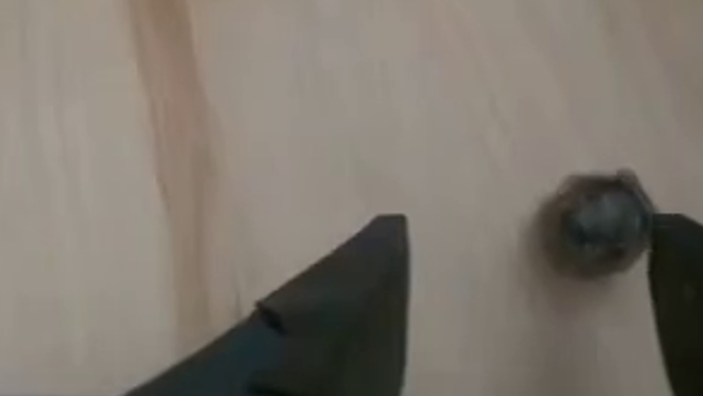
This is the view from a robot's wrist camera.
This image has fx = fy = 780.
How far do you reckon the point at 634,63 is from the point at 34,102? (in cm) A rough figure will do. 11
the depth at the point at 99,205? (in cm) A rough figure will do. 14
Tell me how far it is between the point at 466,289 and the point at 130,13. (in cm) A rough figure will do. 8
Please report the distance between the lens and the point at 574,3. (in cm) A rough figure will do. 15
camera to the point at 634,63 distance pls
(in cm) A rough figure will do. 15
distance from camera to the point at 466,186? (in cm) A rough figure will do. 14
How much distance separates the camera from the point at 34,102? (in cm) A rough figure will do. 14
